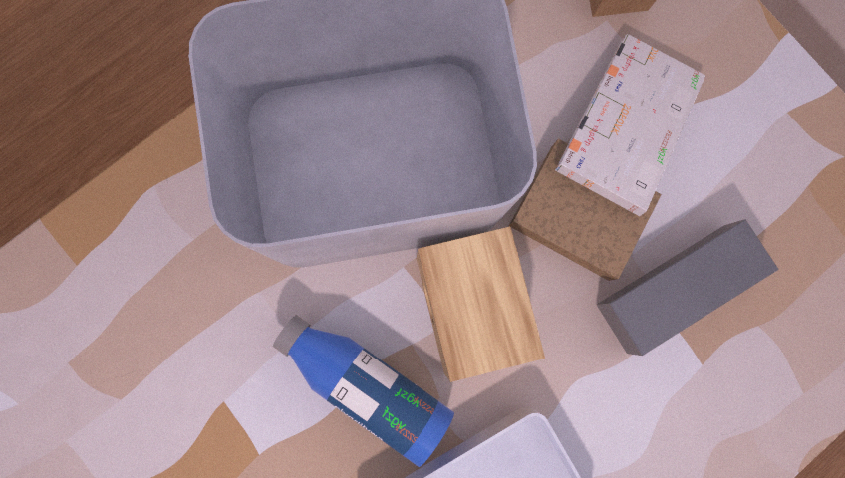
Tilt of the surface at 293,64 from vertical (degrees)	0
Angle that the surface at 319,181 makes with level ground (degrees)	0
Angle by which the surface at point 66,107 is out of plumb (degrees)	90
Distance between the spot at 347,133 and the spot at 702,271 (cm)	30.7
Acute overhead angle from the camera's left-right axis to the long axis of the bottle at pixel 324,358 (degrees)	35
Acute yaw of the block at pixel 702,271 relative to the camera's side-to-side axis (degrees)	31
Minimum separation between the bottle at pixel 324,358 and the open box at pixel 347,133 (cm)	3.9
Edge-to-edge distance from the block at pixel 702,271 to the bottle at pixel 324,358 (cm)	14.5
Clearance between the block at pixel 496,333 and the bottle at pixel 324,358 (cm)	1.9
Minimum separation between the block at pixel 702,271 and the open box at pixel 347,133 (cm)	10.7
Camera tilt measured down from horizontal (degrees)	83
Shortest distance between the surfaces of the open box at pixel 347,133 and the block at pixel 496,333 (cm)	0.5
